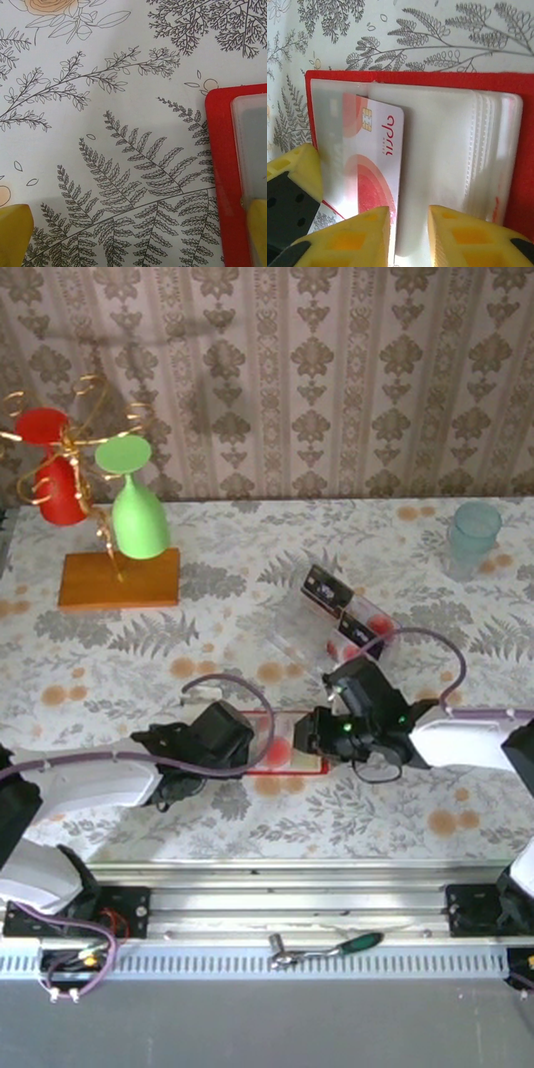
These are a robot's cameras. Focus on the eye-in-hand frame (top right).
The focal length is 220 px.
1. how do i move the hand so it points straight at the whitish credit card near (372,166), left/right and up/down
Tell me briefly.
Just 1.9 centimeters to the left and 0.4 centimeters up.
2. What is the depth gap between the gripper fingertips and the whitish credit card near (372,166), along the approach direction only? Tell me briefly.
3.1 centimeters ahead.
